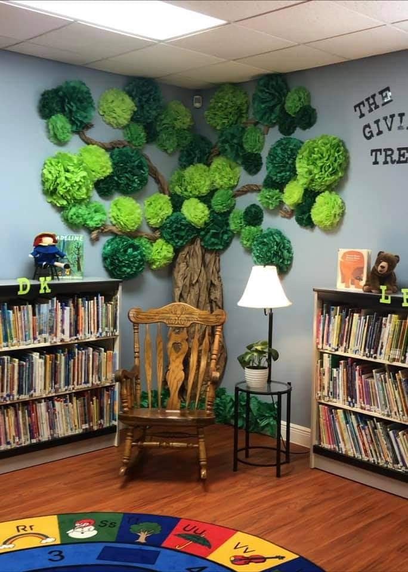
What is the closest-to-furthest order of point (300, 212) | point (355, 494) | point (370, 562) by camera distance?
point (370, 562) < point (355, 494) < point (300, 212)

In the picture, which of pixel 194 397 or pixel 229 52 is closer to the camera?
pixel 229 52

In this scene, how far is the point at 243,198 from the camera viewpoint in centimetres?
498

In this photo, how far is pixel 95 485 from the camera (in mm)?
3871

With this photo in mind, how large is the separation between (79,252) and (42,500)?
1652 mm

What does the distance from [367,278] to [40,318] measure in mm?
2008

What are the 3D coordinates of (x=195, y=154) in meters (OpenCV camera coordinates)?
(-0.07, -1.01, 5.09)

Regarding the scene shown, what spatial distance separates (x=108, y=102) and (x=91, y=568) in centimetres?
305

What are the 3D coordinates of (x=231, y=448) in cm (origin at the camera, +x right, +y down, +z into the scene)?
(19, 112, 455)

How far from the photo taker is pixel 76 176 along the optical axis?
4438 millimetres

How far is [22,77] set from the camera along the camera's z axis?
425cm

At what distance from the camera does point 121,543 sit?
317cm

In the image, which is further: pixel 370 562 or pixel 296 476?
pixel 296 476

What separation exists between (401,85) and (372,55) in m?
0.28

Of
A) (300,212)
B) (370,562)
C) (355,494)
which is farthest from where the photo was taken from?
(300,212)

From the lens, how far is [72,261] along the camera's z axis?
4477 millimetres

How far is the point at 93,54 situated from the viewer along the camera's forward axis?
13.8 feet

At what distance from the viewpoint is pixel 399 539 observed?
10.7ft

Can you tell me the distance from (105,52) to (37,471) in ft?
8.64

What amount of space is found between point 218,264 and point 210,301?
0.29 metres

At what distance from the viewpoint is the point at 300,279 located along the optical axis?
15.3ft

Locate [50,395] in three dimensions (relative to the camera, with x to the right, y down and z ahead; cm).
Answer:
(-97, 69, 418)

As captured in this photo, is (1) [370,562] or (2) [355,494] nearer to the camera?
(1) [370,562]
